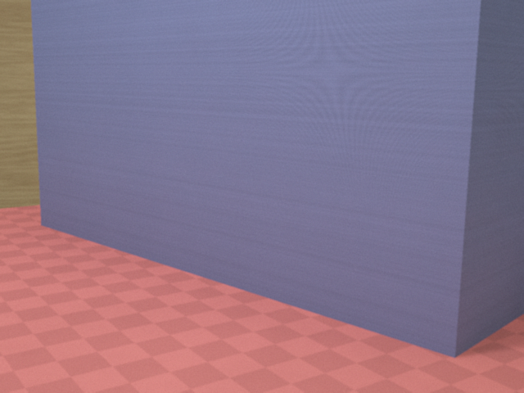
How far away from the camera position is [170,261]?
1.491ft

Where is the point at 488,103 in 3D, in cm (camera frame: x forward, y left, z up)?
(30.1, -10.6, 4.4)

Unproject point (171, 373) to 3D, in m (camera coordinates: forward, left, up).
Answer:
(0.289, 0.041, -0.080)

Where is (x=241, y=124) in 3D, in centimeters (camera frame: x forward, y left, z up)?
(39.1, 1.3, 4.4)

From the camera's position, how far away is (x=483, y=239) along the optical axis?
31.7 cm

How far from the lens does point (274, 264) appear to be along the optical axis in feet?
1.264

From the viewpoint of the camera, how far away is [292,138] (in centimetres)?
36.4

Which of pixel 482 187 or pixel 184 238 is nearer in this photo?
pixel 482 187

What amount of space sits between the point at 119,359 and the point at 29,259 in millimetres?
197

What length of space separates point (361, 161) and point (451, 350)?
0.104 metres

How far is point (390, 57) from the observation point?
0.315 m

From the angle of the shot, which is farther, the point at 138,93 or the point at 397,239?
the point at 138,93

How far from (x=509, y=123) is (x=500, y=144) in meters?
0.014

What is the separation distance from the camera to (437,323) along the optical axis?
12.39 inches

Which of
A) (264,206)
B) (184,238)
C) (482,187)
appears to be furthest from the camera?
(184,238)

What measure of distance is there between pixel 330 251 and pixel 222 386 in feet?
0.354

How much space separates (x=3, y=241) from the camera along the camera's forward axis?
0.518m

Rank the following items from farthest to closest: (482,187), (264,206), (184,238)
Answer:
(184,238) → (264,206) → (482,187)

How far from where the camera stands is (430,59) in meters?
0.301

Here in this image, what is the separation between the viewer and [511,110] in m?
0.321

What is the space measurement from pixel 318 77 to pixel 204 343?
152 mm

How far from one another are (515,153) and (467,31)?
0.259ft
